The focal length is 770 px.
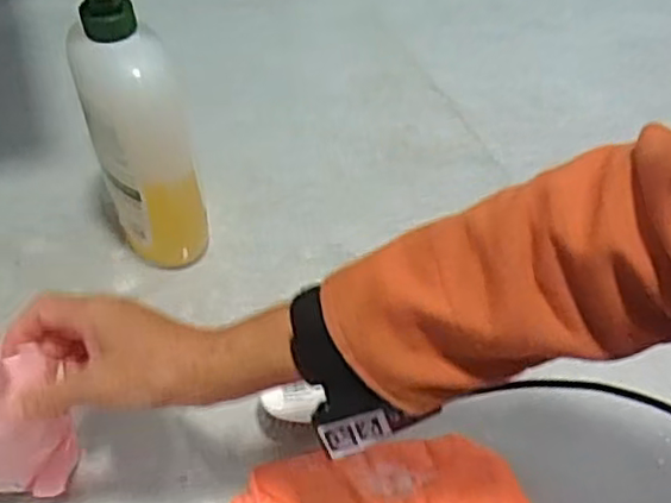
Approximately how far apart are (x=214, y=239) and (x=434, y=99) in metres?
0.287

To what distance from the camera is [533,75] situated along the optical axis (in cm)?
81.2

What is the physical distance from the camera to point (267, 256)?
67.5 cm

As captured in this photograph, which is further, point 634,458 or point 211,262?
point 211,262

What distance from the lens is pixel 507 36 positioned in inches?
35.06

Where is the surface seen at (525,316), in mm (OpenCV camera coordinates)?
(83, 29, 329)

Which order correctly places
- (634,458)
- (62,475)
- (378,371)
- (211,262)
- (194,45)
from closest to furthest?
(378,371)
(62,475)
(634,458)
(211,262)
(194,45)

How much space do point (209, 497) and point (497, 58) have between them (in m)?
0.569

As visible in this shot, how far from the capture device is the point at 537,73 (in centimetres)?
81.5

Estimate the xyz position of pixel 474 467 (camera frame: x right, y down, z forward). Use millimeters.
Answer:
(94, 148, 511)

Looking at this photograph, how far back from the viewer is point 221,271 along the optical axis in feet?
2.196

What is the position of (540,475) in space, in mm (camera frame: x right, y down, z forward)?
(160, 175, 582)

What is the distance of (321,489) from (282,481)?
0.028m

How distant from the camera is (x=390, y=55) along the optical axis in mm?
862

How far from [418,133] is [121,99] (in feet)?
1.041

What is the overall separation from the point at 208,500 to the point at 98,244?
0.267m

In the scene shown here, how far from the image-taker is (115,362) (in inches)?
16.00

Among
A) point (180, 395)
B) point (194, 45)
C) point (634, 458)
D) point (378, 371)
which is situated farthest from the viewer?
point (194, 45)

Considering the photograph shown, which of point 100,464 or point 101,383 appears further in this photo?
point 100,464

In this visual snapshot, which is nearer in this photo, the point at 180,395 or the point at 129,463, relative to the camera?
the point at 180,395

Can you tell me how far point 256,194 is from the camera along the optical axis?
694mm

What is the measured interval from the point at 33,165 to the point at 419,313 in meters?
0.515

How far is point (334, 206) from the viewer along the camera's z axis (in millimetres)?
704
